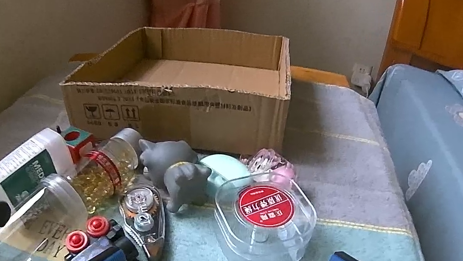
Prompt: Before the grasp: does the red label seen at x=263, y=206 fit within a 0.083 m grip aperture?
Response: yes

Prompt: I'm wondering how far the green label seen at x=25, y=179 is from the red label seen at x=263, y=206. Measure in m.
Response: 0.204 m

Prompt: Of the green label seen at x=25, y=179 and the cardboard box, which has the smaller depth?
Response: the green label

